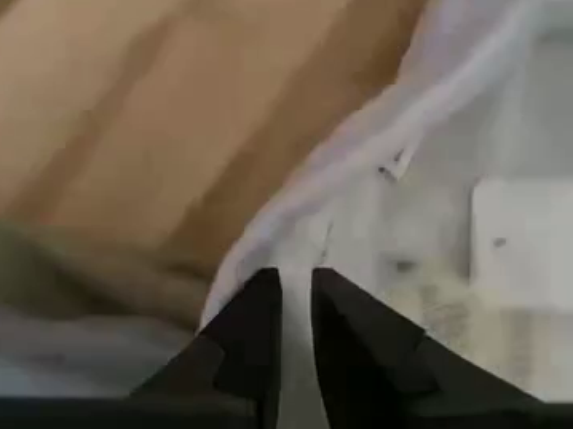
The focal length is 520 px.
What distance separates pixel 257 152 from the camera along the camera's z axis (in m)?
0.16

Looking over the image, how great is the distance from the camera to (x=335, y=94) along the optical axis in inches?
6.31

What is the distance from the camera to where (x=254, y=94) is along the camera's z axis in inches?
6.29

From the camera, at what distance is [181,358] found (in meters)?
0.07

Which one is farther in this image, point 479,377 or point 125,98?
point 125,98

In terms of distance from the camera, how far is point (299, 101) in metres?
0.16

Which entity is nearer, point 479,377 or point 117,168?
point 479,377

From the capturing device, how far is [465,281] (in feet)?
0.46

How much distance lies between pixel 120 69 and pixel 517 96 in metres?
0.12

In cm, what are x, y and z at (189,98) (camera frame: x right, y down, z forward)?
(-3.1, -3.6, 15.9)

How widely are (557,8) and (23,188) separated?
6.39 inches

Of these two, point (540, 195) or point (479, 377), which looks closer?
point (479, 377)

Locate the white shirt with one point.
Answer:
(248, 271)

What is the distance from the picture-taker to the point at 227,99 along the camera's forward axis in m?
0.16

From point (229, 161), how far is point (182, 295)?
0.04m

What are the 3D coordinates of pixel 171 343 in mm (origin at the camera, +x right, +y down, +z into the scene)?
(-30, 33, 131)

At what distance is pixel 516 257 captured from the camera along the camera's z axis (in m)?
0.14

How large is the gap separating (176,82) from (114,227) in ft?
0.16
